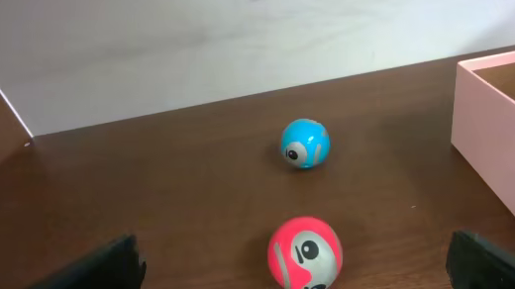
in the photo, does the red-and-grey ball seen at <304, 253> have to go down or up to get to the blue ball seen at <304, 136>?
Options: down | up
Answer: up
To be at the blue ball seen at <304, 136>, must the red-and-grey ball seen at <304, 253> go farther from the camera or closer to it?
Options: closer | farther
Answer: farther
